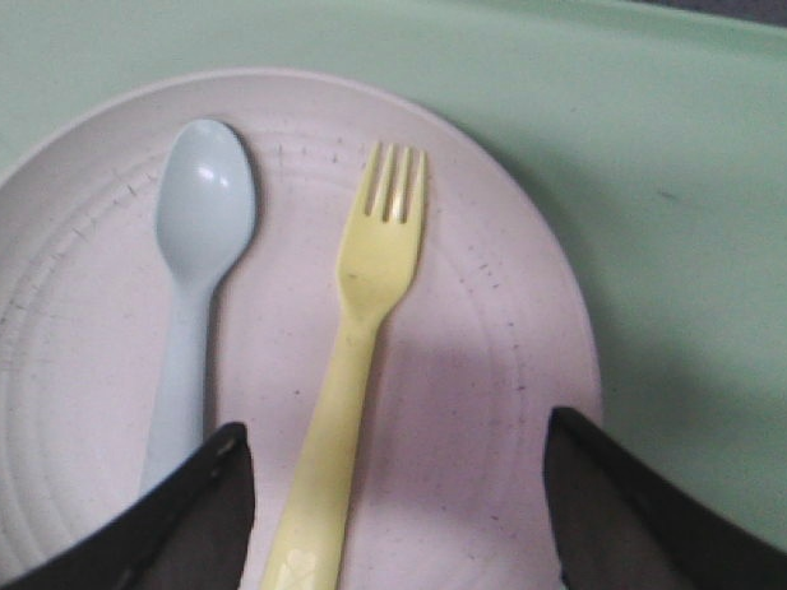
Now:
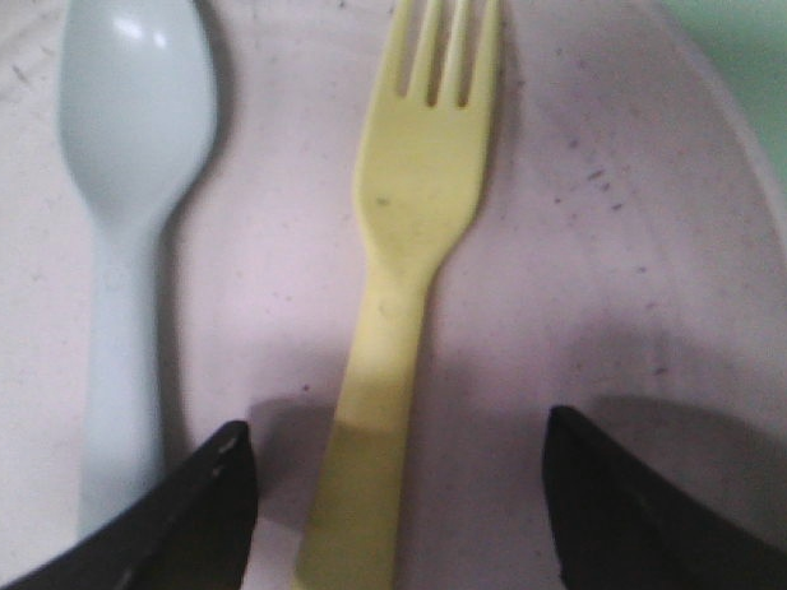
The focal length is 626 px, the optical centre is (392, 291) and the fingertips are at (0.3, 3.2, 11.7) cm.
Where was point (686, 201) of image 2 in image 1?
[533, 284]
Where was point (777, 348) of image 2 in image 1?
[580, 369]
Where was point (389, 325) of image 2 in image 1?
[352, 352]
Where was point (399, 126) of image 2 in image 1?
[366, 232]
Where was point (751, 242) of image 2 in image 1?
[564, 308]
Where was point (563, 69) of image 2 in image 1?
[463, 204]
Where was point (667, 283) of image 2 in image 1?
[524, 333]
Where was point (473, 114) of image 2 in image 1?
[410, 227]
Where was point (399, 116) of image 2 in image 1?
[366, 226]
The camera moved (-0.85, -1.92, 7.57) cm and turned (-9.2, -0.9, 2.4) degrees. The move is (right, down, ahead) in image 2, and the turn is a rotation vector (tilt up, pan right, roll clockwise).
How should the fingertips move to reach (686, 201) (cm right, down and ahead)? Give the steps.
Match in image 1: (533, 284)
Lens distortion: small
Corrected for the turn = (533, 284) rotated by (9.2, 0.9, -2.4) degrees = (543, 176)
Parallax in x = 543 - 686 = -143 px
Pixels from centre = 543 - 392 = 151 px
Depth = (focal length * move right - pixels from centre * move ahead) / parallax = (626 * (-0.85) - 151 * 7.57) / (-143) = (-532.1 - 1143.07) / (-143) = -1675.17 / (-143) = 11.7 cm
Right of the camera = (x - centre x) * depth / focal length = (686 - 392) * 11.7 / 626 = 5.5 cm
Down from the camera = (y - centre y) * depth / focal length = (201 - 291) * 11.7 / 626 = -1.7 cm
From the fingertips = (right, down, depth) - fingertips = (5.5, -1.7, 11.7) - (0.3, 3.2, 11.7) = (5.2, -4.9, 0.0) cm
Would the fingertips close on that exact spot? no
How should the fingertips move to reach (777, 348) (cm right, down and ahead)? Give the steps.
Match in image 1: (580, 369)
Lens distortion: small
Corrected for the turn = (580, 369) rotated by (9.2, 0.9, -2.4) degrees = (591, 260)
Parallax in x = 591 - 777 = -186 px
Pixels from centre = 591 - 392 = 199 px
Depth = (focal length * move right - pixels from centre * move ahead) / parallax = (626 * (-0.85) - 199 * 7.57) / (-186) = (-532.1 - 1506.43) / (-186) = -2038.53 / (-186) = 11.0 cm
Right of the camera = (x - centre x) * depth / focal length = (777 - 392) * 11.0 / 626 = 6.8 cm
Down from the camera = (y - centre y) * depth / focal length = (348 - 291) * 11.0 / 626 = 1.0 cm
From the fingertips = (right, down, depth) - fingertips = (6.8, 1.0, 11.0) - (0.3, 3.2, 11.7) = (6.5, -2.2, -0.7) cm
Would the fingertips close on that exact spot? no
